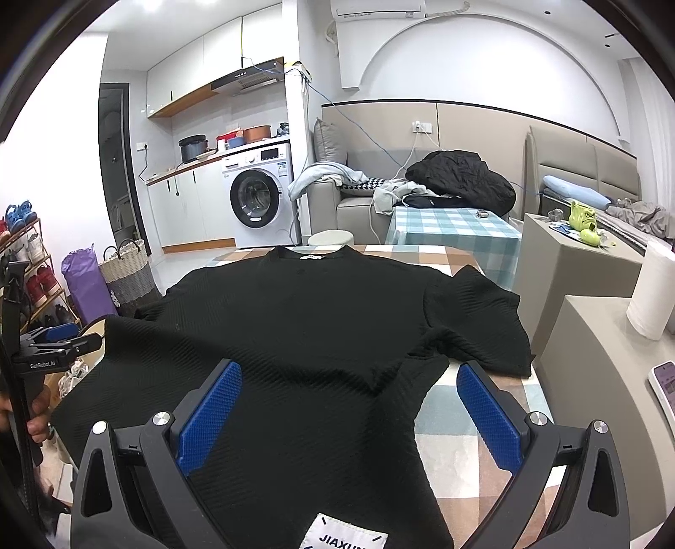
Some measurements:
Looking at this photo, what's the depth of the point at (377, 422)?
[A] 98 cm [B] 11 cm [C] 22 cm [D] 47 cm
-> [C]
How far apart are the point at (292, 230) and the point at (521, 206) in real space, point to point?
[A] 659 cm [B] 467 cm [C] 331 cm [D] 235 cm
-> [D]
Which is nearer in depth, the point at (246, 381) or the point at (405, 149)?
[A] the point at (246, 381) [B] the point at (405, 149)
-> [A]
distance camera the point at (141, 189)
[A] 110 cm [B] 57 cm [C] 213 cm
-> [C]
What is the distance between the camera and the point at (521, 206)?
[A] 419 cm [B] 222 cm
-> [B]
What's the camera's distance to the point at (198, 216)?
[A] 227 cm [B] 110 cm
-> [A]
